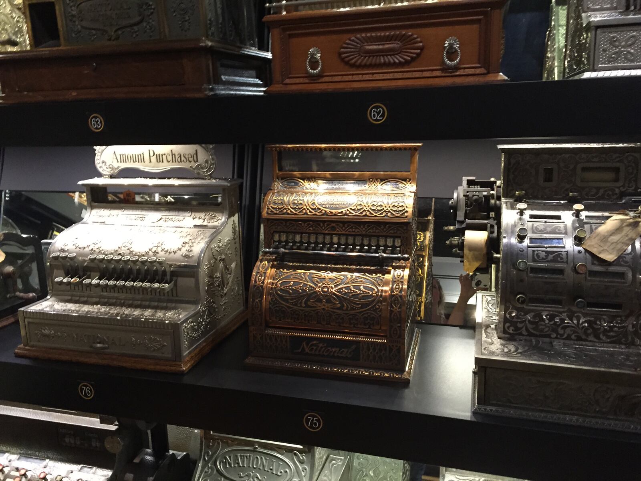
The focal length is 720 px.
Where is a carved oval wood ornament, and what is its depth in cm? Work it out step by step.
Location: (381, 49)
Edges: (338, 53), (424, 45)
Size in the image = √((424 − 338)² + (53 − 45)²) = 86 px
Real size ≈ 18.6 cm
Depth = focal length × real size / size in the image = 720 × 18.6 / 86 = 155.7 cm
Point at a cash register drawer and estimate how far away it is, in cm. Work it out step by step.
Location: (101, 338)
Edges: (26, 331), (172, 345)
Size in the image = √((172 − 26)² + (345 − 331)²) = 147 px
Real size ≈ 36.8 cm
Depth = focal length × real size / size in the image = 720 × 36.8 / 147 = 180.2 cm
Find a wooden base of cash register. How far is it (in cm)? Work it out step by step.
Location: (134, 360)
Edges: (17, 356), (245, 319)
Size in the image = √((245 − 17)² + (356 − 319)²) = 231 px
Real size ≈ 58.3 cm
Depth = focal length × real size / size in the image = 720 × 58.3 / 231 = 181.7 cm
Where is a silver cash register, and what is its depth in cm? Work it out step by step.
Location: (143, 266)
Edges: (75, 360), (212, 147)
Size in the image = √((212 − 75)² + (360 − 147)²) = 253 px
Real size ≈ 65.6 cm
Depth = focal length × real size / size in the image = 720 × 65.6 / 253 = 186.7 cm
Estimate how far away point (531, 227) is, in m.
1.628
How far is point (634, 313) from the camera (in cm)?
154.3
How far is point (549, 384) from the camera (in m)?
1.543
